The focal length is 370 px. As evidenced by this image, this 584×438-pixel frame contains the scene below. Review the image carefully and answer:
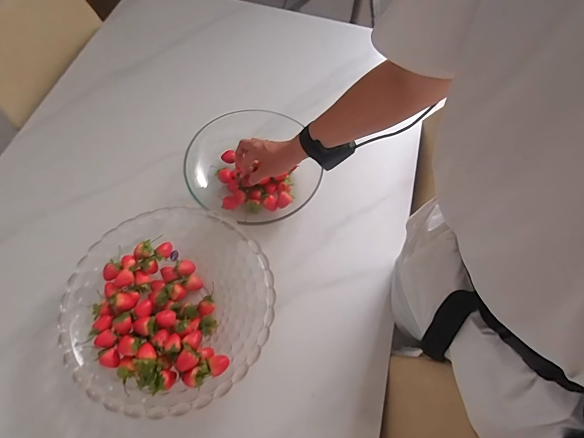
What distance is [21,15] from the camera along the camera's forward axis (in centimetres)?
87.7

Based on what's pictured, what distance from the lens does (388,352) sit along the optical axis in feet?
2.17

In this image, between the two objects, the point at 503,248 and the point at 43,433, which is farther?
the point at 43,433

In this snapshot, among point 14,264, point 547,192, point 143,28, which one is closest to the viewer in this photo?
point 547,192

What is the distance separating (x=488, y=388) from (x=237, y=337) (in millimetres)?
386

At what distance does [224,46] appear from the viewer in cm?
105.3

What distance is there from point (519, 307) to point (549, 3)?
22.4 centimetres

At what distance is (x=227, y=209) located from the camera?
0.75 m

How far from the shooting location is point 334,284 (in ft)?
2.39

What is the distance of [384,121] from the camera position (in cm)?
53.1

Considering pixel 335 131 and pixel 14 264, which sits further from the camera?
pixel 14 264

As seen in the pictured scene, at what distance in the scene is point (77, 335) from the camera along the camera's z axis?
0.60 meters

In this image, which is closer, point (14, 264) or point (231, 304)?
point (231, 304)

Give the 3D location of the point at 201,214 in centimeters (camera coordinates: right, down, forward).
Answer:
(-17.5, -0.9, 70.6)

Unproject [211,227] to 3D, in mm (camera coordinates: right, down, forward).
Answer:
(-157, 17, 712)

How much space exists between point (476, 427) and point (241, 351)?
35.4 centimetres

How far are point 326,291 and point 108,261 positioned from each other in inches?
16.12

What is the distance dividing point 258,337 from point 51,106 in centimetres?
77.5

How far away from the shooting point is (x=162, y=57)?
3.321 feet

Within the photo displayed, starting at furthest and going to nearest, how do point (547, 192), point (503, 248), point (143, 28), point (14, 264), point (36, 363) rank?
point (143, 28) → point (14, 264) → point (36, 363) → point (503, 248) → point (547, 192)

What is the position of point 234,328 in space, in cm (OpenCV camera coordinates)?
(-10.2, 19.3, 64.5)

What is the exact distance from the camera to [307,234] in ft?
2.51

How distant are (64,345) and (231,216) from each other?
0.35 meters
